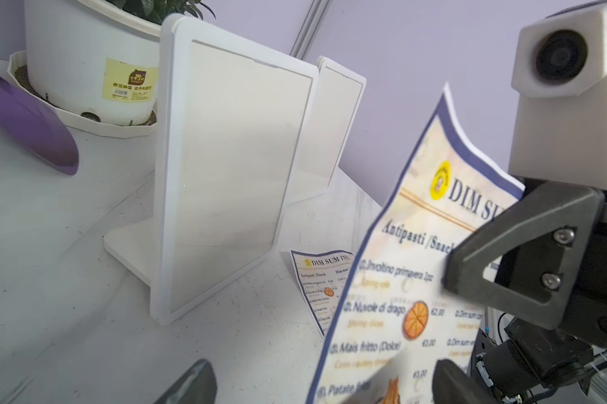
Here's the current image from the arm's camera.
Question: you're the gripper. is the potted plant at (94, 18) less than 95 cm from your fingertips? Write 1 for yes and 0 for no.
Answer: 1

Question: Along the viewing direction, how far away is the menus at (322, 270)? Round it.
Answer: 41 cm

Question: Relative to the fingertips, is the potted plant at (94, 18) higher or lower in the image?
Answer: Higher

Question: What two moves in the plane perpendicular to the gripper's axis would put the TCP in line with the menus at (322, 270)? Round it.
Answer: Left: 1 cm; down: 16 cm

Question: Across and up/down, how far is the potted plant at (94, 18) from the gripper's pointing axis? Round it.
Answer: Left: 24 cm; up: 13 cm

